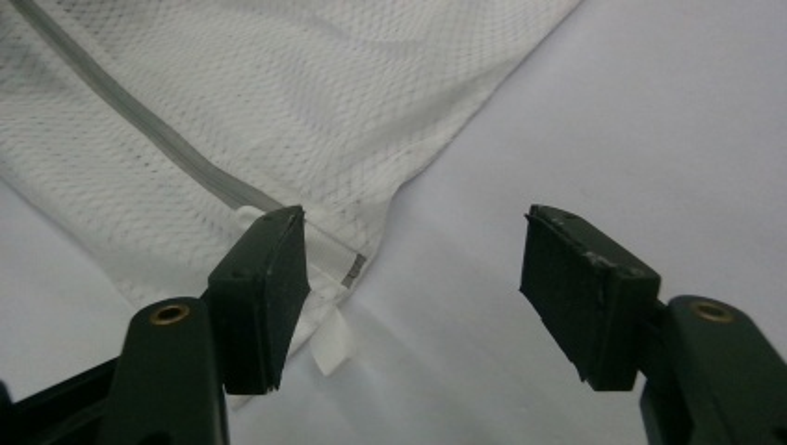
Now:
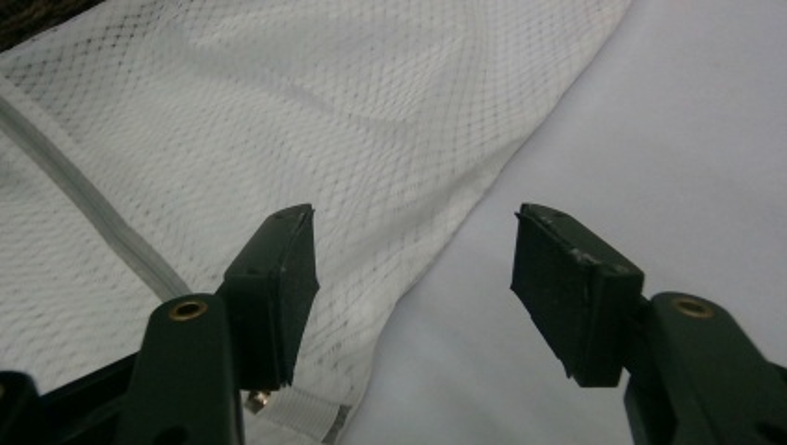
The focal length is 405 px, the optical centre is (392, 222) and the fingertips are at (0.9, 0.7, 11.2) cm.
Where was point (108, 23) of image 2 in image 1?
out of view
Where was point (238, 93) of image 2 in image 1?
[262, 23]
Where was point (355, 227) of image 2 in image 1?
[369, 125]
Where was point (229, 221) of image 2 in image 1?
[257, 122]
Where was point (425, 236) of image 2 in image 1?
[429, 137]
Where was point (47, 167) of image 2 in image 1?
[86, 78]
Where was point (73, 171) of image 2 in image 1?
[110, 82]
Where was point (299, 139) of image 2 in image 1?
[319, 59]
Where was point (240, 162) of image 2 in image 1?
[266, 78]
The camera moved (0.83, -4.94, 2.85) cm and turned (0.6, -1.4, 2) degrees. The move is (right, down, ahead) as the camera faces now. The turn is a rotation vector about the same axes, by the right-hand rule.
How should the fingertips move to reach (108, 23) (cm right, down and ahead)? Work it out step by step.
Match in image 1: out of view, so can't triangulate
Estimated depth: about 24.9 cm
Right of the camera: about -17.7 cm
Down from the camera: about -12.4 cm
Offset = (right, down, depth) - fingertips = (-17.7, -12.4, 24.9) - (0.9, 0.7, 11.2) = (-18.6, -13.1, 13.7) cm
Between the fingers? no
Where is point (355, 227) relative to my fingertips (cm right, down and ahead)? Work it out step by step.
Match in image 1: (369, 125)
Lens distortion: small
Without the rotation = (369, 125) rotated by (-0.6, 1.4, -2) degrees = (376, 130)
Shift in y = 130 - 227 = -97 px
Pixels from centre = 130 - 222 = -92 px
Depth = (focal length * move down - pixels from centre * move ahead) / shift = (405 * (-4.94) - (-92) * 2.85) / (-97) = (-2000.7 - (-262.2)) / (-97) = -1738.5 / (-97) = 17.9 cm
Right of the camera = (x - centre x) * depth / focal length = (355 - 392) * 17.9 / 405 = -1.6 cm
Down from the camera = (y - centre y) * depth / focal length = (227 - 222) * 17.9 / 405 = 0.2 cm
Offset = (right, down, depth) - fingertips = (-1.6, 0.2, 17.9) - (0.9, 0.7, 11.2) = (-2.5, -0.5, 6.7) cm
Between the fingers? no
